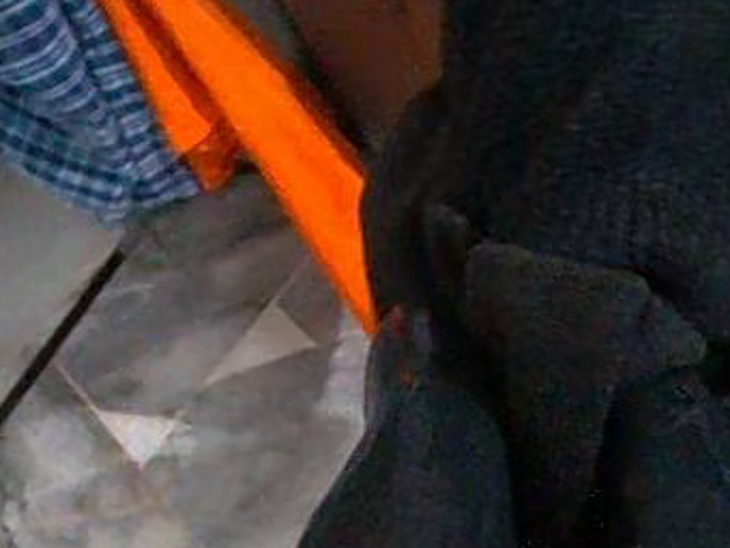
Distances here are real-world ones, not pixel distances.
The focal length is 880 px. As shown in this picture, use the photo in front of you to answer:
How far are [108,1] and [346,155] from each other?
19.4cm

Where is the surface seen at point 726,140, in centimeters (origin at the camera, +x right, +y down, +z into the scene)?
(3.2, -1.2, 7.5)

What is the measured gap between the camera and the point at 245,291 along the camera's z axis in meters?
1.068

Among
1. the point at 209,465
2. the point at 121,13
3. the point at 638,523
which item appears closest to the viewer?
the point at 638,523

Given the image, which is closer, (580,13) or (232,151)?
(580,13)

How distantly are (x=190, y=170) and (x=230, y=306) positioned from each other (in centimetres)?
46.4

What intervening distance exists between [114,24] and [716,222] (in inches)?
20.88

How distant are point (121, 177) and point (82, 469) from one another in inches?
19.60

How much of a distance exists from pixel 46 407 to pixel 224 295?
0.238 metres

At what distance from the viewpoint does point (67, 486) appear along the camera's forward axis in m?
0.973

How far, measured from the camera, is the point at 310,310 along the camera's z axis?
101.8cm

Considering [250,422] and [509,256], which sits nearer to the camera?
[509,256]

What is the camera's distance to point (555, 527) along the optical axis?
0.217 feet

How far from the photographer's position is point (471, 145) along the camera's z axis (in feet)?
0.268

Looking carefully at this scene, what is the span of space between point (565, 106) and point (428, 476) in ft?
0.113

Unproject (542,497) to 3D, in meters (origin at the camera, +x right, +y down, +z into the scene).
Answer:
(0.014, 0.017, 0.067)

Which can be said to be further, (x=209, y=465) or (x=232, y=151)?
(x=209, y=465)

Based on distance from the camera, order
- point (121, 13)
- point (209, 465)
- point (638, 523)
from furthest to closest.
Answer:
1. point (209, 465)
2. point (121, 13)
3. point (638, 523)

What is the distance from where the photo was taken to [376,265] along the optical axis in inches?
4.53

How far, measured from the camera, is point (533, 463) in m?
0.067

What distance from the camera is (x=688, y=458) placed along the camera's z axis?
61 mm

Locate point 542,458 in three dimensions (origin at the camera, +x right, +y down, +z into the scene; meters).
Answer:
(0.014, 0.014, 0.067)

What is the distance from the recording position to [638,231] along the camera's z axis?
2.87 inches
